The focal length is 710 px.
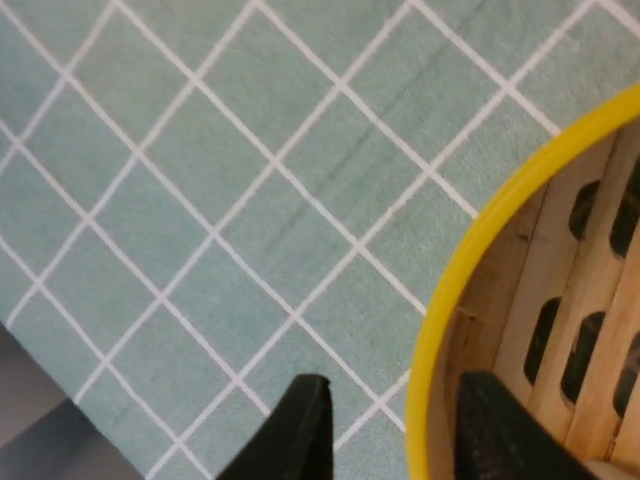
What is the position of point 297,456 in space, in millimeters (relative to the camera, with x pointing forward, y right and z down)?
(88, -3, 27)

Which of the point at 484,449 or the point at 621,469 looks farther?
the point at 621,469

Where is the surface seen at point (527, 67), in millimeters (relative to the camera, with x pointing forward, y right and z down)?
(237, 70, -58)

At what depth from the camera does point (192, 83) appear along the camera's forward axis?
28.8cm

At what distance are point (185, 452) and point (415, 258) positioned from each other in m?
0.136

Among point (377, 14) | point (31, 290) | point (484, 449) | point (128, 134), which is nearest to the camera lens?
point (484, 449)

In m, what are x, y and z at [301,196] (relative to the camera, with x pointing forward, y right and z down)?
(0.275, -0.007, -0.017)

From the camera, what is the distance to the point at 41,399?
510 mm

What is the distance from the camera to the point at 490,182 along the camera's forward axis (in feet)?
0.808

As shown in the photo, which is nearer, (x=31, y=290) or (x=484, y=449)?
(x=484, y=449)

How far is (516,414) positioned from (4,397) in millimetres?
486

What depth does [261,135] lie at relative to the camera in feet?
0.916

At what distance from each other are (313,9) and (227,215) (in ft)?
0.284

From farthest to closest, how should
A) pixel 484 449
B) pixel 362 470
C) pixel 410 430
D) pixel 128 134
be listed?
pixel 128 134, pixel 362 470, pixel 410 430, pixel 484 449

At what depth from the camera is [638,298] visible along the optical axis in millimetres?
209

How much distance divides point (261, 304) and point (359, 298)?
0.138 feet

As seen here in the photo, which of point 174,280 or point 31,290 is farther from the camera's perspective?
point 31,290

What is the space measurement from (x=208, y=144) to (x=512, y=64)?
0.402 ft

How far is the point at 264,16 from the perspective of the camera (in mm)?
272

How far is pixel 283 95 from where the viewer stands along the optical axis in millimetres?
273

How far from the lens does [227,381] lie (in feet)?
0.982

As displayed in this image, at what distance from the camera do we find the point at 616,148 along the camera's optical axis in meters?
0.206

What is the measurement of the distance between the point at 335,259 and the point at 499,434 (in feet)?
0.603
